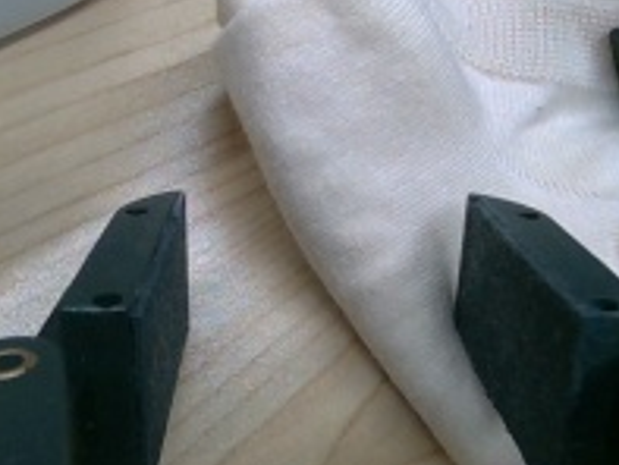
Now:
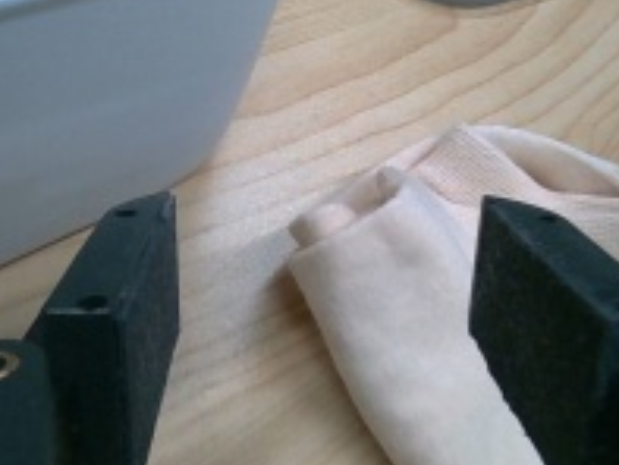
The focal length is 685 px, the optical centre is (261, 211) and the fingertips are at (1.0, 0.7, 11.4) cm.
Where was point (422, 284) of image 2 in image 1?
[381, 73]
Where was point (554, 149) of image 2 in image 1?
out of view
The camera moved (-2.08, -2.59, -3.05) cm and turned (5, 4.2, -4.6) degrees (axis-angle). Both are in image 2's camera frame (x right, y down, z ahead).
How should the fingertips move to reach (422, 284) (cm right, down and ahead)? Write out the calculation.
In image 1: (381, 73)
Lens distortion: small
Without the rotation = (381, 73) rotated by (-5, -4.2, 4.6) degrees = (337, 143)
Shift in y = 143 − 284 = -141 px
Pixels from centre = 143 − 211 = -68 px
Depth = (focal length × move down − pixels from centre × move ahead) ÷ shift = (685 × (-2.59) − (-68) × (-3.05)) ÷ (-141) = (-1774.15 − 207.4) ÷ (-141) = -1981.55 ÷ (-141) = 14.1 cm
Right of the camera = (x − centre x) × depth ÷ focal length = (422 − 261) × 14.1 ÷ 685 = 3.3 cm
Down from the camera = (y − centre y) × depth ÷ focal length = (284 − 211) × 14.1 ÷ 685 = 1.5 cm
Offset = (right, down, depth) − fingertips = (3.3, 1.5, 14.1) − (1.0, 0.7, 11.4) = (2.3, 0.8, 2.7) cm
Between the fingers? no
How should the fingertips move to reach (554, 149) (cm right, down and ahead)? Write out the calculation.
In image 1: out of view, so can't triangulate
Depth ≈ 18.0 cm
Right of the camera = (x − centre x) × depth ÷ focal length = (554 − 261) × 18.0 ÷ 685 = 7.7 cm
Down from the camera = (y − centre y) × depth ÷ focal length = (149 − 211) × 18.0 ÷ 685 = -1.6 cm
Offset = (right, down, depth) − fingertips = (7.7, -1.6, 18.0) − (1.0, 0.7, 11.4) = (6.7, -2.3, 6.6) cm
Between the fingers? no
